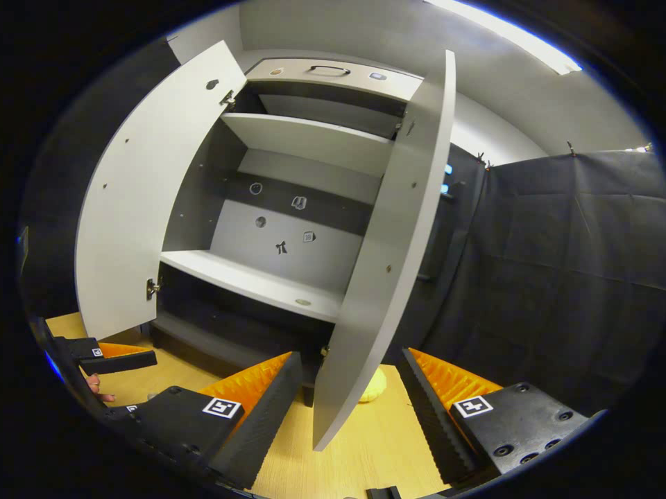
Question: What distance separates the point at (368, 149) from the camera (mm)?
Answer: 493 millimeters.

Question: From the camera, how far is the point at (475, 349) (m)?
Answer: 0.752 meters.

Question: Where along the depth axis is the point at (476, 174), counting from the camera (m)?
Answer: 1.039 meters.

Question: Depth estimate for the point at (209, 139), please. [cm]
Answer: 44.8 centimeters.

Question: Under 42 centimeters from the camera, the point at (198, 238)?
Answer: No.

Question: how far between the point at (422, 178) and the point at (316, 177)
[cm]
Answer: 52.3 centimeters.

